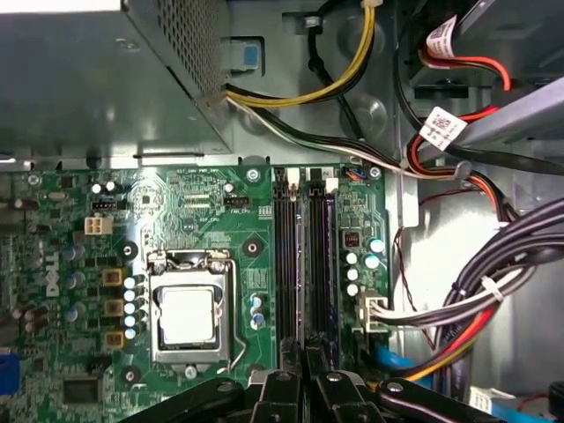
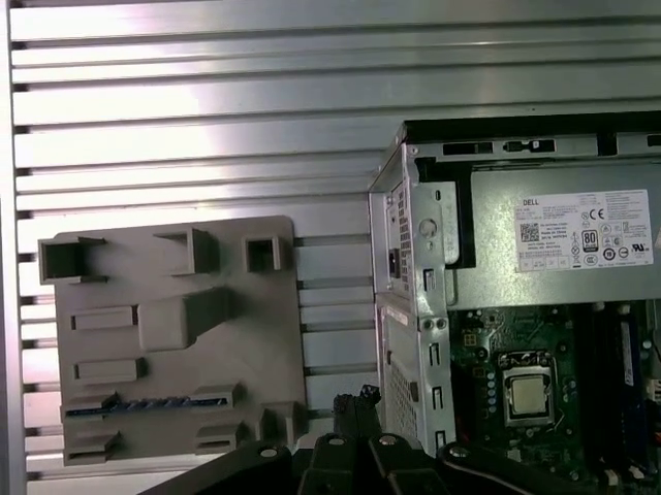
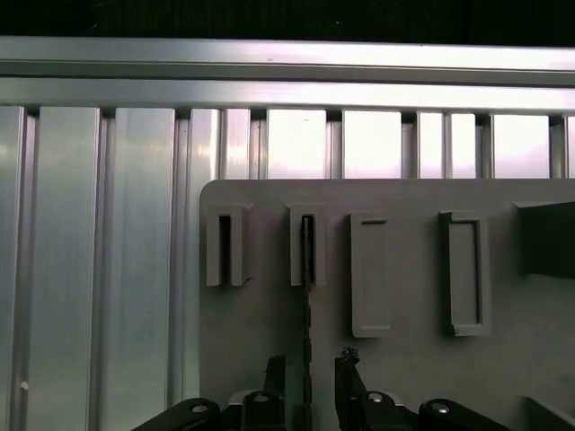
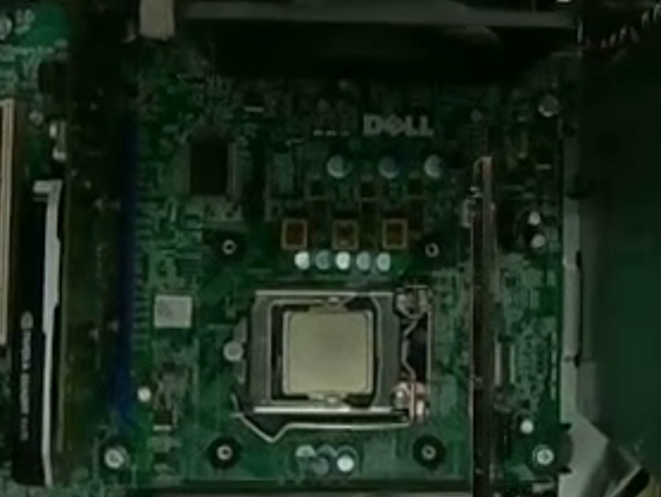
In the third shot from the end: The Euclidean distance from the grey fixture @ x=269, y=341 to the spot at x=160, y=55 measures 28.7 cm.
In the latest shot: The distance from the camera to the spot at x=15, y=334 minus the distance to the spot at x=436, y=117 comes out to -6.5 cm.
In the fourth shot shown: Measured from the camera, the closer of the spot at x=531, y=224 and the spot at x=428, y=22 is the spot at x=428, y=22.
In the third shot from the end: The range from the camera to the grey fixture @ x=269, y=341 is 36.9 cm.
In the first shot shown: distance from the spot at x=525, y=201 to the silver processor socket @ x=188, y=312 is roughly 18.5 cm
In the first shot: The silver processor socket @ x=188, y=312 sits 20.3 cm from the camera.
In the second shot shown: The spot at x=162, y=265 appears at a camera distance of 36.8 cm.
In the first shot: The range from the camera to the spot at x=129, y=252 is 20.9 cm.
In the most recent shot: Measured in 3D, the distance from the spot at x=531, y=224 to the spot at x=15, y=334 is 18.2 cm.
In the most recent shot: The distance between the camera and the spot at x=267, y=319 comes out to 35.0 cm.
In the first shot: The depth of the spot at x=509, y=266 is 15.4 cm.
